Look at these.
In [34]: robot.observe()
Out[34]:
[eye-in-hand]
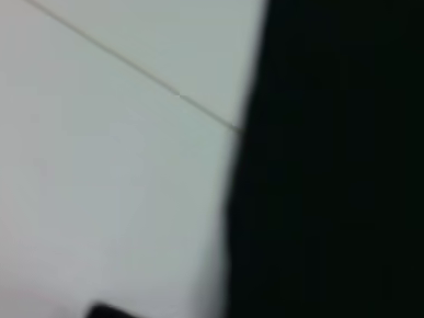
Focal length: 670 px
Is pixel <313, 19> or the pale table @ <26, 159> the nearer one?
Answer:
The pale table @ <26, 159>.
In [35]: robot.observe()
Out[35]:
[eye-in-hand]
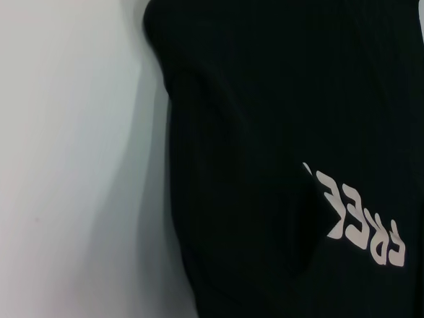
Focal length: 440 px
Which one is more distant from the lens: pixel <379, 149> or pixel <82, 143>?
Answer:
Pixel <379, 149>.
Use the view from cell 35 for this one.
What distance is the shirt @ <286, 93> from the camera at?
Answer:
35.2 cm.
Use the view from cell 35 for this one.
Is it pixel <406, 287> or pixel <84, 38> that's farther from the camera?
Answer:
Pixel <406, 287>.
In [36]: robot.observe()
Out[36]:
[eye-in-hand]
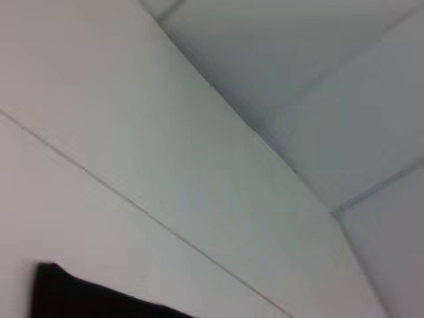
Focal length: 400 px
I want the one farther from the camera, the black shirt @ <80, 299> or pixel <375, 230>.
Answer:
Pixel <375, 230>.
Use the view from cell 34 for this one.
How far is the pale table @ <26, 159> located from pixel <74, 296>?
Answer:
6.3 cm.
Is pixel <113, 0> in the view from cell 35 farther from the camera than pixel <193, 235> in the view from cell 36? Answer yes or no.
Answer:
No.
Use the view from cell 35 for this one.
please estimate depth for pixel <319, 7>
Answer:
44.2 cm.
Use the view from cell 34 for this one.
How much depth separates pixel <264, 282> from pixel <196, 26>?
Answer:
6.5 cm.
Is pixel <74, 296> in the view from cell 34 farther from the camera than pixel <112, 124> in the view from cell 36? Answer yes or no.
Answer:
No.
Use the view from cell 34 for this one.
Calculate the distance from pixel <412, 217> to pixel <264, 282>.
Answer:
13.1 cm.
